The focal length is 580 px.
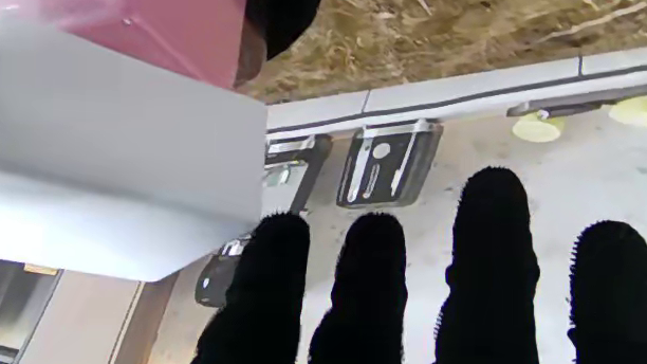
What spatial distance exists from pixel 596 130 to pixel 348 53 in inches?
9.39

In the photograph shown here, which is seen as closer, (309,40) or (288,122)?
(309,40)

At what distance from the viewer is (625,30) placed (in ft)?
1.62

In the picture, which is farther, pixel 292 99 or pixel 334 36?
pixel 292 99

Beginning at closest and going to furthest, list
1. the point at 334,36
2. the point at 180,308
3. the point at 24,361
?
the point at 334,36, the point at 180,308, the point at 24,361

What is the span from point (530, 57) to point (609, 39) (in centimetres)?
6.7

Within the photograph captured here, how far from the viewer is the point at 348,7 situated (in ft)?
1.68

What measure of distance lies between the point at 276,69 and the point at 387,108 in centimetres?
13.0

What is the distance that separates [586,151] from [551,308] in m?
0.14

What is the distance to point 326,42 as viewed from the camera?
56.8 cm

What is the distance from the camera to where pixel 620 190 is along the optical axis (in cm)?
45.7

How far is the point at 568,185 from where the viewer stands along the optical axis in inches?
19.03

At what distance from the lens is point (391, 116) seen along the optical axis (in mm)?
631

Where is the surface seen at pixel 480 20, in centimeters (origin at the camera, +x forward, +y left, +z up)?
(50.4, -13.7, 14.2)

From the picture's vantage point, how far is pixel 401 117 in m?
0.62

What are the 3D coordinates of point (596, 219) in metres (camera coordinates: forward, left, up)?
(0.456, -0.209, -0.028)

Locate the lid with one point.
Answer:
[100, 162]

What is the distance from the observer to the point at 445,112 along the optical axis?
0.59 meters
